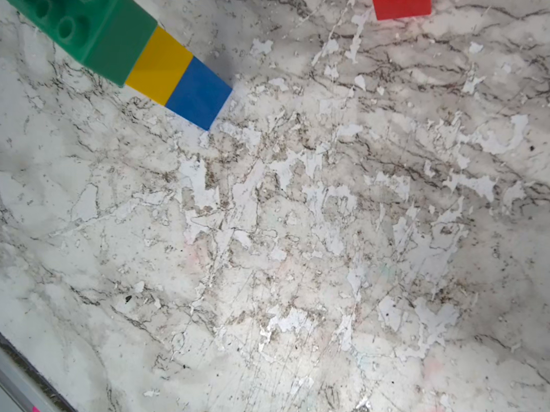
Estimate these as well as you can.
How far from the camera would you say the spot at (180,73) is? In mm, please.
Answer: 213 mm.
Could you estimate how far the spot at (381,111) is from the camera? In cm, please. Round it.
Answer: 20 cm.
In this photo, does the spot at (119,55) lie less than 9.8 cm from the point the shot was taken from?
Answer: Nope.
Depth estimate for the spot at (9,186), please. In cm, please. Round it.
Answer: 33 cm.
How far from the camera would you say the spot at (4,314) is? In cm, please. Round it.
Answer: 31 cm.
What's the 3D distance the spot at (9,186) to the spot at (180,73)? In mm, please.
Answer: 203 mm.
